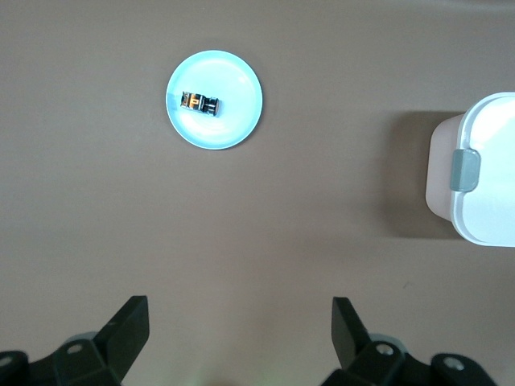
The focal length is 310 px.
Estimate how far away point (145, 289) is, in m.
0.662
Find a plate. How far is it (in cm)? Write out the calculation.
Position in the image: (238, 121)
Opposite edges: (192, 143), (236, 55)
Size in the image = sqrt((236 - 192)^2 + (143 - 55)^2) = 98 px
Actual size: about 18.6 cm
Depth = focal length * actual size / size in the image = 310 * 18.6 / 98 = 58.8 cm
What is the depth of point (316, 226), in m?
0.645
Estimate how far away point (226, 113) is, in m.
0.612
